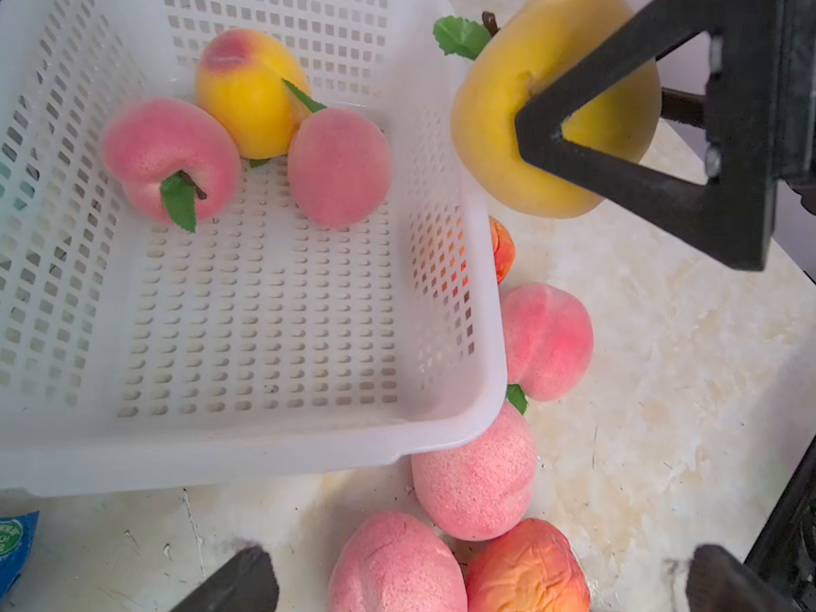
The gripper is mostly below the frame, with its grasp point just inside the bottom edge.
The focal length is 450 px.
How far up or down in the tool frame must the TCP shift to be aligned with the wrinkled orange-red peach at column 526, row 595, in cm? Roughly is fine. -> 15 down
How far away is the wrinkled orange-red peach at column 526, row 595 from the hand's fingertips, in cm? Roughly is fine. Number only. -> 17
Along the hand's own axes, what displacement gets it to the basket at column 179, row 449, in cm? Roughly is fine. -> 12 left; 4 down; 8 forward
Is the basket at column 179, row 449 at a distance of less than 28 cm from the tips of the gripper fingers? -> Yes
